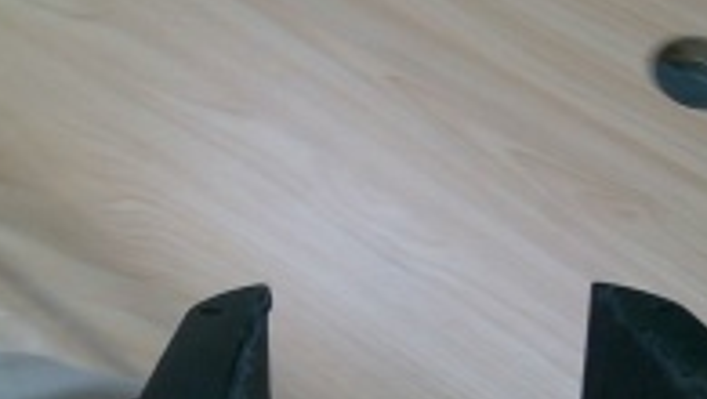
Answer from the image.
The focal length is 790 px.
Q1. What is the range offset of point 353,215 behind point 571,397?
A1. 51 mm

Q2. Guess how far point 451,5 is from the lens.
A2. 437 mm

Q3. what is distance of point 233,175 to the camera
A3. 381 mm

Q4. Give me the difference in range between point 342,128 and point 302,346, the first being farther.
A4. 63 mm

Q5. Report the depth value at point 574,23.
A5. 427 mm

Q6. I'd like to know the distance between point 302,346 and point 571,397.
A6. 113 mm

